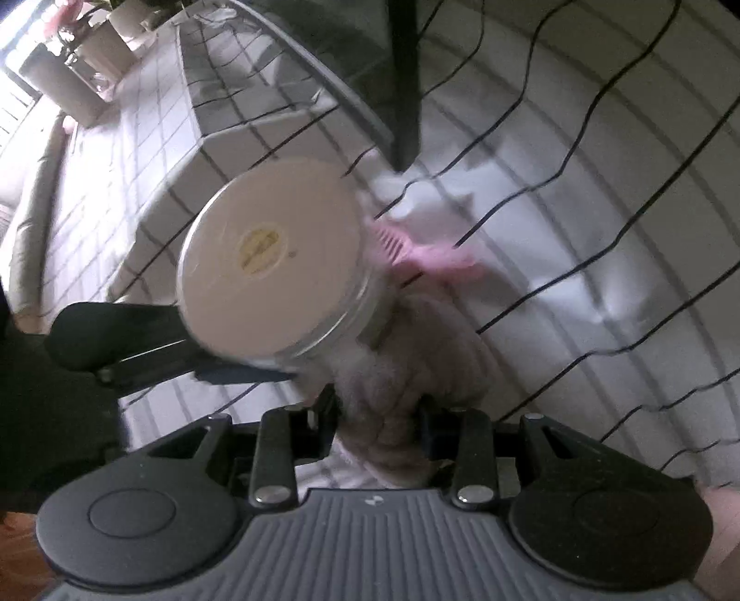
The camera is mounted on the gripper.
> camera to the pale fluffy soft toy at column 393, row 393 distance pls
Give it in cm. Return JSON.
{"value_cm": 11.1}
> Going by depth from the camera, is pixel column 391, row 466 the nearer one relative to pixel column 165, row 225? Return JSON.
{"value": true}
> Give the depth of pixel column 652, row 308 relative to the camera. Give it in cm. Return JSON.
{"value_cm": 12.1}
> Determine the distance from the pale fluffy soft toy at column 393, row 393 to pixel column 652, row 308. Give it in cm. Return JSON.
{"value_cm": 12.4}
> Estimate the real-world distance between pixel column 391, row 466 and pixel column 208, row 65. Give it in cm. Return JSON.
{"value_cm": 36.7}
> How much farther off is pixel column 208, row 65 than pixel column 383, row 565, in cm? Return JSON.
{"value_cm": 20.9}
